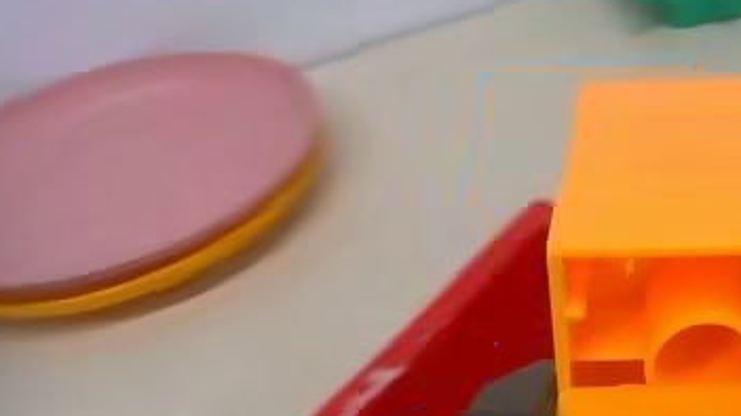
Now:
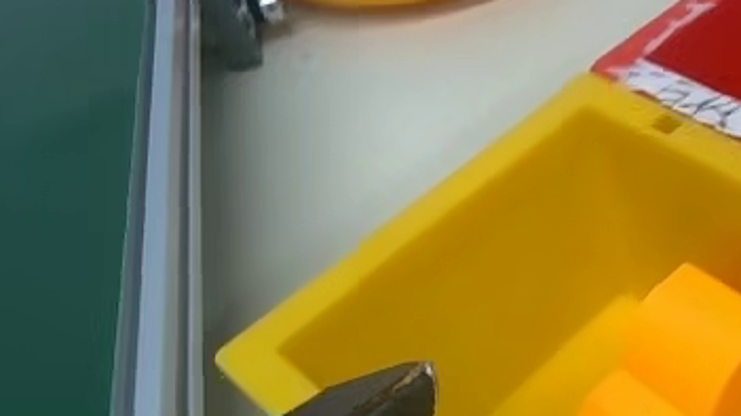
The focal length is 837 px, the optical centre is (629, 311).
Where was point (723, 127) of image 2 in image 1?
out of view
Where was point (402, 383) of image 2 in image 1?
on the gripper
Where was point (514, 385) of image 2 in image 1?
out of view
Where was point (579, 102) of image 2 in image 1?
out of view
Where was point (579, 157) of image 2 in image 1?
out of view
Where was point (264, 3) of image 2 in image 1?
out of view
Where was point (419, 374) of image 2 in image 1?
on the gripper
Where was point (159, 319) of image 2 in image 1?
out of view
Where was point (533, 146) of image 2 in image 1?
out of view
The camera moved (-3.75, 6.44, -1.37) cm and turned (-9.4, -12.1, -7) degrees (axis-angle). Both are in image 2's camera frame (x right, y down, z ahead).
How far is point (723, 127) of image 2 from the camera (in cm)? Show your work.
In image 1: out of view, so can't triangulate
Estimated depth ≈ 20.9 cm
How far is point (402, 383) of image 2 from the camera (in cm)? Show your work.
In image 1: it moves with the camera, so can't triangulate
Estimated depth ≈ 9.3 cm
